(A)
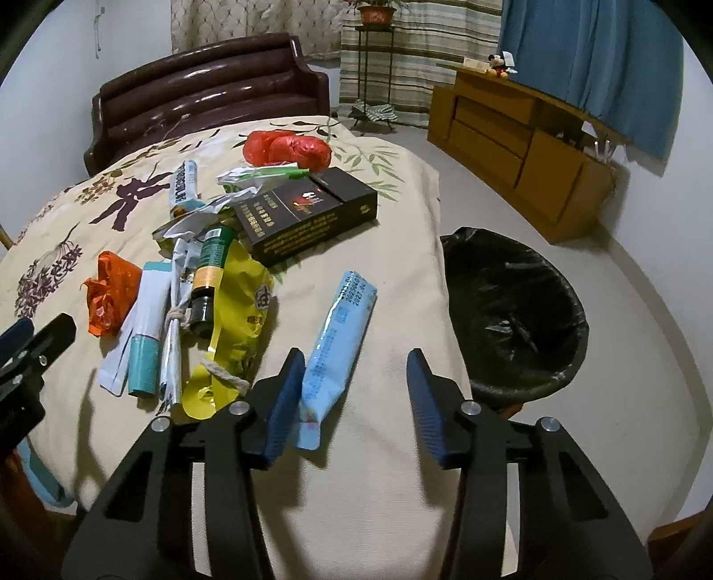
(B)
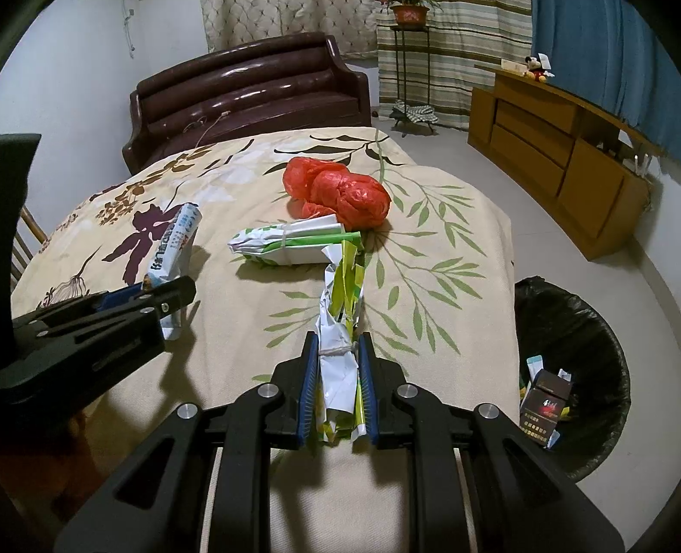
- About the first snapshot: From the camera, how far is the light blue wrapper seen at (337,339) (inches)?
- 4.6 inches
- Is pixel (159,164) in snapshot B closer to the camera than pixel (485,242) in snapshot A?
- no
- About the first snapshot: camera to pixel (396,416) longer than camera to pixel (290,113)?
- no
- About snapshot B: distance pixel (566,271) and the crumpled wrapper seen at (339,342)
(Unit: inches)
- 47.9 inches
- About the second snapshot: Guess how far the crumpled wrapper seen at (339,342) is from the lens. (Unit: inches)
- 4.2 inches
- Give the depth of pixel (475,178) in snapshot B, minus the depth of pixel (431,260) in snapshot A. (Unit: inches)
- 46.3 inches
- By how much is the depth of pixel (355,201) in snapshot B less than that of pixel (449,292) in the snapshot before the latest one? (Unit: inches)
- 8.4 inches
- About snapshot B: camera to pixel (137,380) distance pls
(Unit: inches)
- 4.8 inches
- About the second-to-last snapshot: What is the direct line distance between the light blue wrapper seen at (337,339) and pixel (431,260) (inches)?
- 3.4 inches
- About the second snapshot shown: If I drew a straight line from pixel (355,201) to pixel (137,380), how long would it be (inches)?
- 7.2 inches
